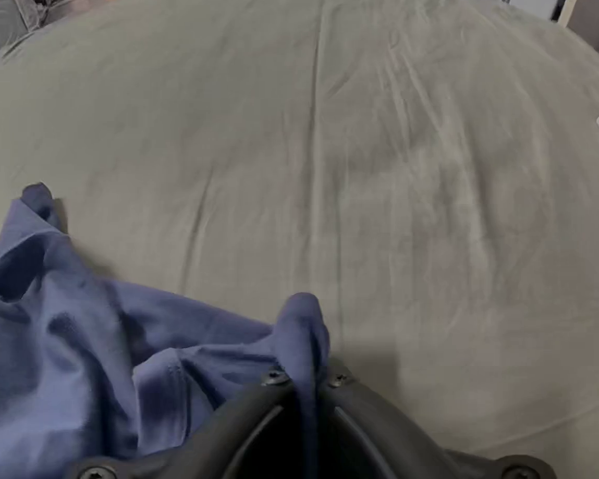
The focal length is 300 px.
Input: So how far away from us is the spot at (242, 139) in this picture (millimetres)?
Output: 180 mm
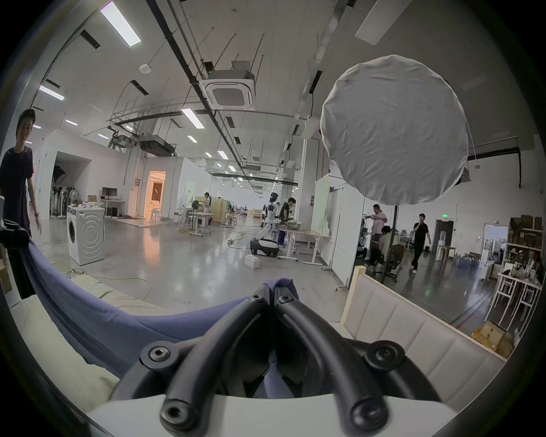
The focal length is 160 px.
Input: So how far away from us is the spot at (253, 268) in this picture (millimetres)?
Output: 2932 mm
